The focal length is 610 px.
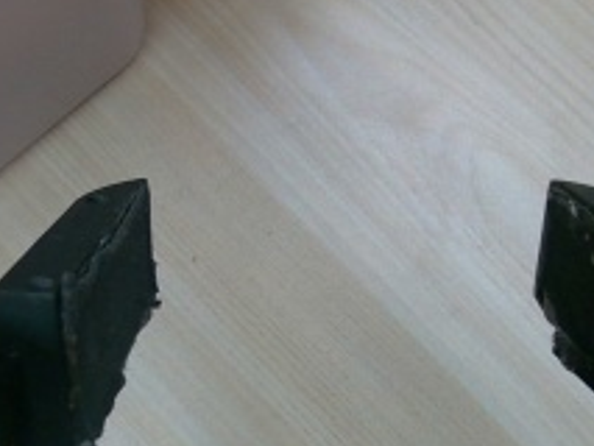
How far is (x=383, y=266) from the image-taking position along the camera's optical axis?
0.726 feet

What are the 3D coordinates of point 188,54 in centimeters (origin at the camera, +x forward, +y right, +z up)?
(22.5, -4.1, 6.4)

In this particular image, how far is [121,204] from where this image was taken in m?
0.089

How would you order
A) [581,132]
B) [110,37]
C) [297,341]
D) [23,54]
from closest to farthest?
1. [23,54]
2. [110,37]
3. [297,341]
4. [581,132]

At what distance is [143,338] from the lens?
0.683 feet

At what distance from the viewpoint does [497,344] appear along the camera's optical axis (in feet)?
0.728

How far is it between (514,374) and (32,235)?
17.7cm

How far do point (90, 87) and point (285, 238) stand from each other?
0.087 metres

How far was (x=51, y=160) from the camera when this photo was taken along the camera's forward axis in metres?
0.213

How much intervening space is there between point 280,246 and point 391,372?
0.059 metres

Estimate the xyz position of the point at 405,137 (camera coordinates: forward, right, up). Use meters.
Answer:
(0.230, 0.041, 0.033)

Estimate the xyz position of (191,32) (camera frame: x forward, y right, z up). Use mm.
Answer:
(226, -40, 73)

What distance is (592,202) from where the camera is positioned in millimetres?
88

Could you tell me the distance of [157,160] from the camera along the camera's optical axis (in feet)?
0.713

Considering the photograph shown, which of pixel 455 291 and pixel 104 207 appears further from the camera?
pixel 455 291

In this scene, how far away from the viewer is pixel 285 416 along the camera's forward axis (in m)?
0.210

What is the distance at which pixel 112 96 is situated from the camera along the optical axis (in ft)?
0.717

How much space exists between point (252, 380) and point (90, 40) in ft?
0.403

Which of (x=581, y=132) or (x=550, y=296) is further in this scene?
(x=581, y=132)

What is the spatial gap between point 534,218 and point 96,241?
0.191 meters

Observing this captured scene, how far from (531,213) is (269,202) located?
10.0 cm

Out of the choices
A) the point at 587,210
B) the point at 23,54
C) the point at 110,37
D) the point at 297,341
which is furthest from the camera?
the point at 297,341

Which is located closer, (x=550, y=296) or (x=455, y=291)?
(x=550, y=296)
